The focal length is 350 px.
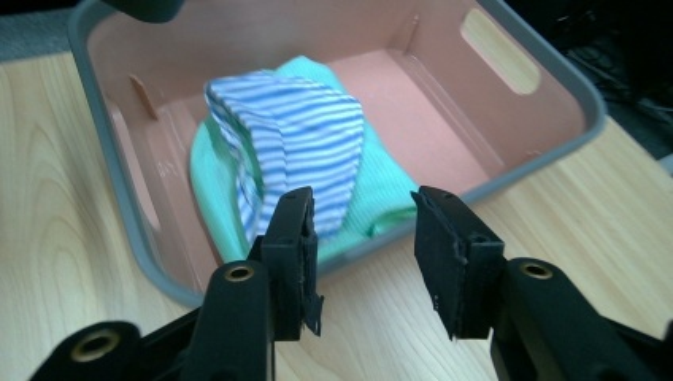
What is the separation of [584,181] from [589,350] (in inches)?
12.20

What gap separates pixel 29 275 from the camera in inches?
7.81

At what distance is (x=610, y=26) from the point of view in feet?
5.224

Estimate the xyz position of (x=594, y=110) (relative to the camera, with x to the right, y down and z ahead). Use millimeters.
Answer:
(160, -49, 212)

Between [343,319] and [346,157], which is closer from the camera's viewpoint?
[343,319]

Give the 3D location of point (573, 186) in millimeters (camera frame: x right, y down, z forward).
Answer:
(205, -3, 295)

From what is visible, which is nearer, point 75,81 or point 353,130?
point 353,130

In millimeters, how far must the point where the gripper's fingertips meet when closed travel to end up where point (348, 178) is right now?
113

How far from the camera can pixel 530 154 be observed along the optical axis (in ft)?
0.842

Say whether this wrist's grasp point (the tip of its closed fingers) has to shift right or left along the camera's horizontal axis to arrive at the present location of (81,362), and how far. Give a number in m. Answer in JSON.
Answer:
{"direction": "left", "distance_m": 0.047}

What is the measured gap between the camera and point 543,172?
297 millimetres

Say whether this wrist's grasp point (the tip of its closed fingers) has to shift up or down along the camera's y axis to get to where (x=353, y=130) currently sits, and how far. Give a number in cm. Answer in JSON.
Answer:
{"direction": "up", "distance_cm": 4.8}

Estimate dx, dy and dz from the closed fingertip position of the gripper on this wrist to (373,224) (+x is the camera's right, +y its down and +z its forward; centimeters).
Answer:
(1.5, 1.5, 10.5)

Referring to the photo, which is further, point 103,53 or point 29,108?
point 29,108

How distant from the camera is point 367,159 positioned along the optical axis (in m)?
0.236

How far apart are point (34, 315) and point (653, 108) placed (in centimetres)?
201.0

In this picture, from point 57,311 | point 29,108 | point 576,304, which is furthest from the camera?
point 29,108

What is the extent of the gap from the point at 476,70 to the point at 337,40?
0.120 meters

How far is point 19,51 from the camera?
1.095 meters

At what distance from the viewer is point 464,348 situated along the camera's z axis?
8.49 inches

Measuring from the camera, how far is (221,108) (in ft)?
0.793

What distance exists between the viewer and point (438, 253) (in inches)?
3.36

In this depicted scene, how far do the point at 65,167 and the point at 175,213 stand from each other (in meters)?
0.084

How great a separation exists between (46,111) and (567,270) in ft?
1.318

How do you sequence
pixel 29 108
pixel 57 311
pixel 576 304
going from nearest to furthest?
1. pixel 576 304
2. pixel 57 311
3. pixel 29 108

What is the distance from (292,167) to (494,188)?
122mm

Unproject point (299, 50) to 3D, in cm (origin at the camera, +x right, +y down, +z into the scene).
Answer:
(-3.1, -11.7, 28.8)
